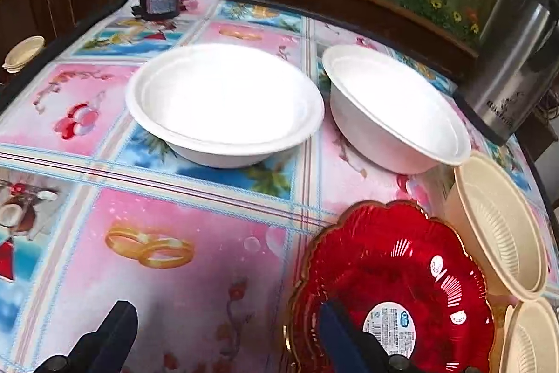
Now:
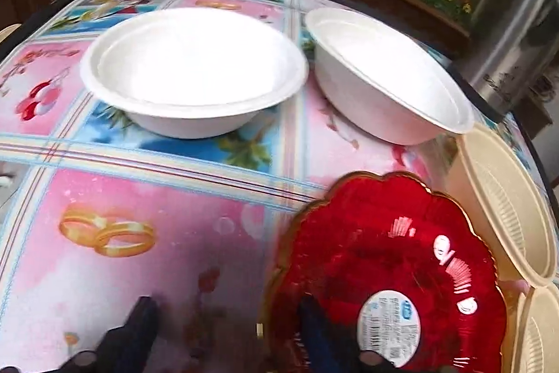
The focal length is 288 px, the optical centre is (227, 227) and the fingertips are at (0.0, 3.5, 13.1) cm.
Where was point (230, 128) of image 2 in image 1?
[257, 161]
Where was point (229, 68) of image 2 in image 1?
[254, 104]
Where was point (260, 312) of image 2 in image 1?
[283, 317]
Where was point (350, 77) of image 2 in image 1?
[360, 115]
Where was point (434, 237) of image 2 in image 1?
[430, 257]
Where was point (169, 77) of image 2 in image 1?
[200, 109]
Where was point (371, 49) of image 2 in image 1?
[380, 83]
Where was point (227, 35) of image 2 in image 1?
[253, 72]
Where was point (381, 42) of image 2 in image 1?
[389, 78]
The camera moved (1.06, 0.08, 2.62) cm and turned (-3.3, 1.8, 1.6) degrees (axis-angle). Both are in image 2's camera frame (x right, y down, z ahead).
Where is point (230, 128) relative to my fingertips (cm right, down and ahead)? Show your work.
Same point in image 1: (257, 161)
Lens distortion: small
With the camera's turn undone = (257, 161) rotated by (3.3, -1.8, -1.6) degrees = (246, 143)
Disparity in x = 246 − 230 = 16 px
Pixels from centre = 246 − 227 = 19 px
Depth = (focal length × move right − pixels from centre × move ahead) ÷ disparity = (288 × 1.06 − 19 × 2.62) ÷ 16 = (305.28 − 49.78) ÷ 16 = 255.5 ÷ 16 = 16.0 cm
Right of the camera = (x − centre x) × depth ÷ focal length = (230 − 227) × 16.0 ÷ 288 = 0.2 cm
Down from the camera = (y − centre y) × depth ÷ focal length = (128 − 227) × 16.0 ÷ 288 = -5.5 cm
Offset = (right, down, depth) − fingertips = (0.2, -5.5, 16.0) − (0.0, 3.5, 13.1) = (0.2, -9.0, 2.9) cm
Between the fingers? no
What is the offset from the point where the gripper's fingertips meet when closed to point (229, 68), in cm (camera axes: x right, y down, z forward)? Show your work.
Same point in image 1: (254, 104)
Lens distortion: too large to triangulate
Depth by eye ≈ 17.6 cm
Right of the camera ≈ 0.2 cm
Down from the camera ≈ -10.9 cm
Offset = (right, down, depth) − fingertips = (0.2, -10.9, 17.6) − (0.0, 3.5, 13.1) = (0.2, -14.4, 4.5) cm
Between the fingers? no
